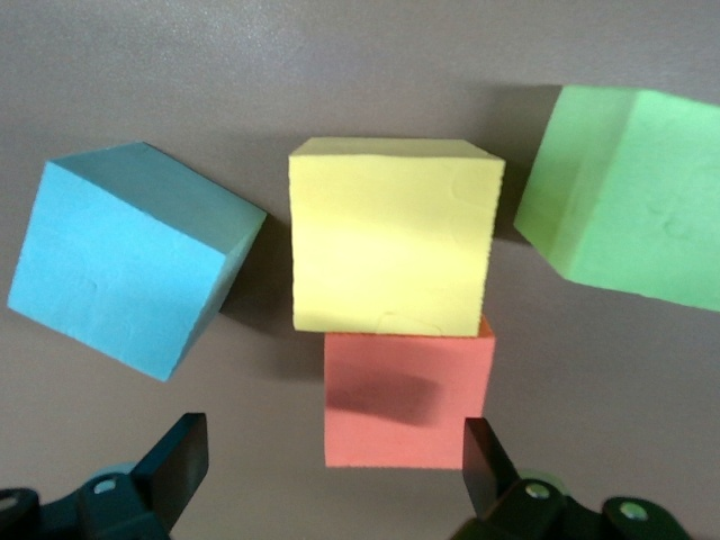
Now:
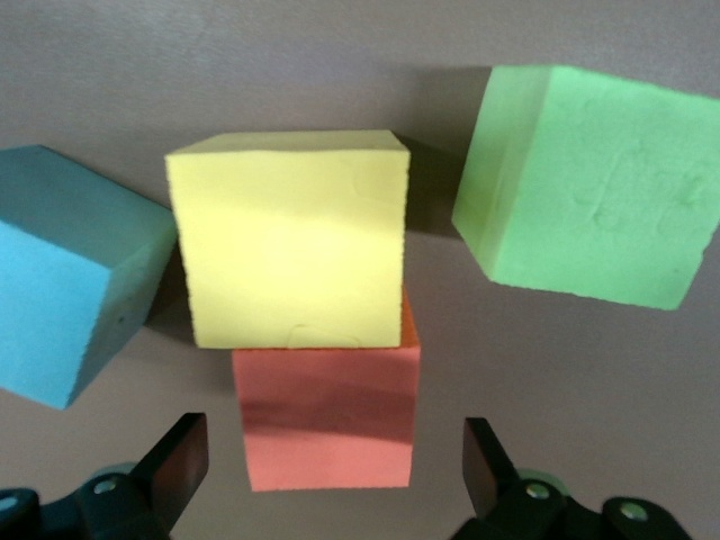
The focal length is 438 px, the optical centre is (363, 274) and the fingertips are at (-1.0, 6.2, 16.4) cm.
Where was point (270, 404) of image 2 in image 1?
[353, 385]
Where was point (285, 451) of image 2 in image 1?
[360, 430]
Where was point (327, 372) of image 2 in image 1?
[409, 357]
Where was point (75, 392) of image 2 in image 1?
[176, 366]
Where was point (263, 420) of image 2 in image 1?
[345, 399]
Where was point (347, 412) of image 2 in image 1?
[421, 395]
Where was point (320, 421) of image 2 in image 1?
[396, 402]
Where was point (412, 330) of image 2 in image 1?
[485, 322]
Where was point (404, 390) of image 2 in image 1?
[476, 377]
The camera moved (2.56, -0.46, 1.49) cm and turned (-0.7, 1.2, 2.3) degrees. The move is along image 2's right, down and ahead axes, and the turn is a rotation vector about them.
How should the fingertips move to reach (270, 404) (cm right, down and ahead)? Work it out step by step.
In image 1: (353, 385)
Lens distortion: small
Without the rotation = (353, 385) rotated by (0.7, -1.2, -2.3) degrees = (348, 380)
Disparity in x = 348 - 270 = 78 px
Pixels from centre = 348 - 363 = -15 px
Depth = (focal length * move right - pixels from centre * move ahead) / disparity = (438 * 2.56 - (-15) * 1.49) / 78 = (1121.28 - (-22.35)) / 78 = 1143.63 / 78 = 14.7 cm
Right of the camera = (x - centre x) * depth / focal length = (270 - 363) * 14.7 / 438 = -3.1 cm
Down from the camera = (y - centre y) * depth / focal length = (404 - 274) * 14.7 / 438 = 4.4 cm
Offset = (right, down, depth) - fingertips = (-3.1, 4.4, 14.7) - (-1.0, 6.2, 16.4) = (-2.1, -1.8, -1.7) cm
Would closing now pinch that exact spot? no
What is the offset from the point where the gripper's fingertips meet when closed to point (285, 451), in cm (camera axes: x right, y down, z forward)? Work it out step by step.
In image 1: (360, 430)
Lens distortion: small
Without the rotation = (360, 430) rotated by (0.7, -1.2, -2.3) degrees = (357, 424)
Disparity in x = 357 - 285 = 72 px
Pixels from centre = 357 - 363 = -6 px
Depth = (focal length * move right - pixels from centre * move ahead) / disparity = (438 * 2.56 - (-6) * 1.49) / 72 = (1121.28 - (-8.94)) / 72 = 1130.22 / 72 = 15.7 cm
Right of the camera = (x - centre x) * depth / focal length = (285 - 363) * 15.7 / 438 = -2.8 cm
Down from the camera = (y - centre y) * depth / focal length = (451 - 274) * 15.7 / 438 = 6.3 cm
Offset = (right, down, depth) - fingertips = (-2.8, 6.3, 15.7) - (-1.0, 6.2, 16.4) = (-1.8, 0.1, -0.7) cm
Would closing now pinch that exact spot? yes
